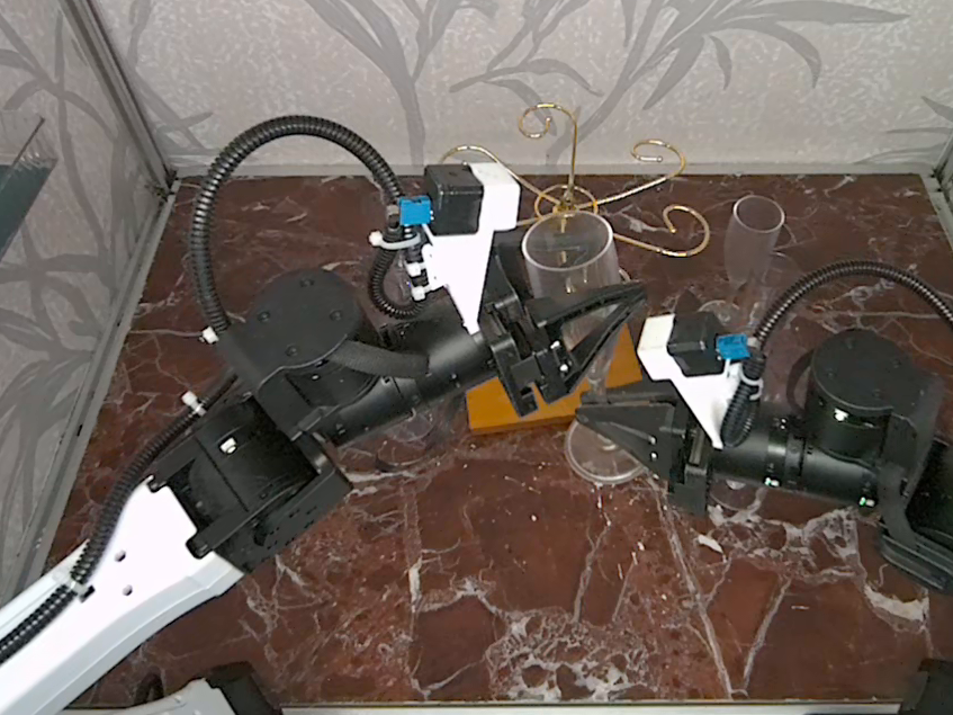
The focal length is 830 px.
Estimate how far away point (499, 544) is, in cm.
88.9
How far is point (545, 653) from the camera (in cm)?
81.4
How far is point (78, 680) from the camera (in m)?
0.426
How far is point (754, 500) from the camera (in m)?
0.921
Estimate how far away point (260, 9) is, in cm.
106.9
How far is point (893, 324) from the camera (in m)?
1.065
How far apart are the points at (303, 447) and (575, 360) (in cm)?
16.2
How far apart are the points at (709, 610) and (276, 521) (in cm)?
55.8
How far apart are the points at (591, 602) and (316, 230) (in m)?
0.624
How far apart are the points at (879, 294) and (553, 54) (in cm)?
54.3
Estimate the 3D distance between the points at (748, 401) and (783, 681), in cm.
45.1
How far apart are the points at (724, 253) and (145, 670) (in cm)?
74.0
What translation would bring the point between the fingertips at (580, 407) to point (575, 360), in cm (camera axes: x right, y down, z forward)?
-1.1, -4.9, -11.2
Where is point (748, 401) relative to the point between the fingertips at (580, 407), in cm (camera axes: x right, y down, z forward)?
9.7, -2.2, -9.3
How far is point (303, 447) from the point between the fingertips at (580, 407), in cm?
22.4
